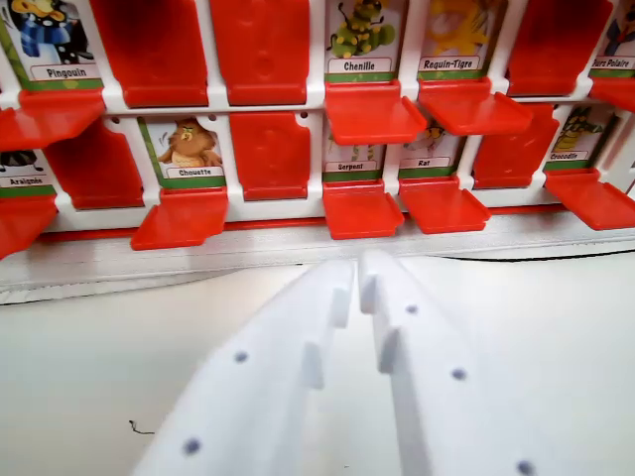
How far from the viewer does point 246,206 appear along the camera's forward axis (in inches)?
5.51

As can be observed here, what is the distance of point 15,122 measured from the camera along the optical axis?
0.096 metres

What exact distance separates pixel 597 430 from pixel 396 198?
15.8 cm

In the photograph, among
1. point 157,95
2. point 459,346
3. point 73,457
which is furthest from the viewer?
point 73,457

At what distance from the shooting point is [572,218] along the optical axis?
166mm

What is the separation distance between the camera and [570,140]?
0.147 meters

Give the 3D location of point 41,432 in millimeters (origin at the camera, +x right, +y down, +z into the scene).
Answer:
(-123, 92, 149)

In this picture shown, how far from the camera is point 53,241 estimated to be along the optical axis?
0.471 ft

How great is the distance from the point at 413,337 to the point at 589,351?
0.168 metres

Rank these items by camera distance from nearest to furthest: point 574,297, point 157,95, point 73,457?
point 157,95, point 73,457, point 574,297

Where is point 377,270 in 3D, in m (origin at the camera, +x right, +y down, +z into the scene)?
(0.015, 0.011, 0.087)

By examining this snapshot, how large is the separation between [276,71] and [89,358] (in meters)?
0.149

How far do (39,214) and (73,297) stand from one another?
0.151 feet

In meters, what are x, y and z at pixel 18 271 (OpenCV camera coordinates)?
(-0.128, 0.020, 0.146)

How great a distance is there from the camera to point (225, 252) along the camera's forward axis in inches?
6.05

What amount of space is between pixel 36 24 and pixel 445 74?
0.130 metres

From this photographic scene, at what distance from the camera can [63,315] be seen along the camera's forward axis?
0.157 m

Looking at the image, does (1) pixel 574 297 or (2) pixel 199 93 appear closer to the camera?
(2) pixel 199 93

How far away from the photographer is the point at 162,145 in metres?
0.129

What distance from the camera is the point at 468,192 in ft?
0.455

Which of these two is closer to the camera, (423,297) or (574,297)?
(423,297)

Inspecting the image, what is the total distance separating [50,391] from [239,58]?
6.47 inches
